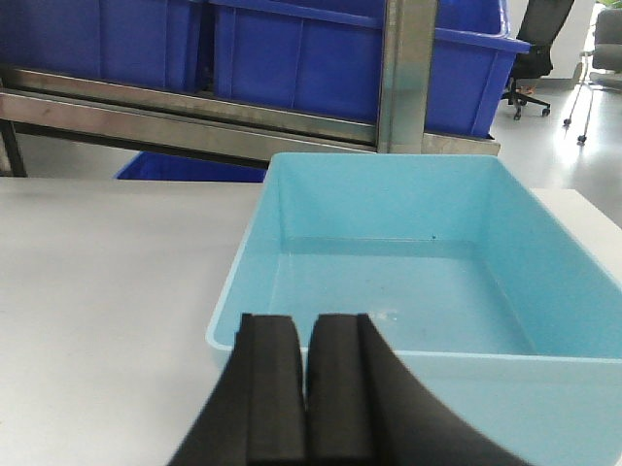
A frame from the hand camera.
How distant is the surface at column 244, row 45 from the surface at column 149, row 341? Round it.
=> 50 cm.
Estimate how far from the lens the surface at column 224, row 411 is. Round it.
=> 8 cm.
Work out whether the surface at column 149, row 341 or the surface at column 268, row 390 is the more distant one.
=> The surface at column 149, row 341.
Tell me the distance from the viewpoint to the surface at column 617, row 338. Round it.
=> 29 cm.
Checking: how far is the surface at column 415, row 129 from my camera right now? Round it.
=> 70 cm.
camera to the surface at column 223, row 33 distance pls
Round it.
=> 73 cm.
